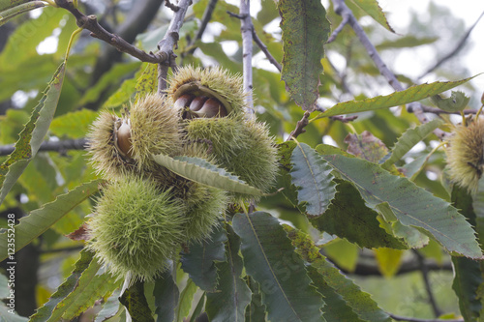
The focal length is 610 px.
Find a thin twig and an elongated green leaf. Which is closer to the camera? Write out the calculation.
Thin twig: pixel (428, 284), depth ≈ 72.9 cm
Elongated green leaf: pixel (392, 98), depth ≈ 40.7 cm
Compare the depths: 40.7 < 72.9
Closer: elongated green leaf
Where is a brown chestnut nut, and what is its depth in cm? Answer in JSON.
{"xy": [123, 138], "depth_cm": 36.9}
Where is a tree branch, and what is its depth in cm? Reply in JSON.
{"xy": [402, 270], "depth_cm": 82.5}
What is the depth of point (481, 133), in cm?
46.0
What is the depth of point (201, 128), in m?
0.381
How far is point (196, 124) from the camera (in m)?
0.381
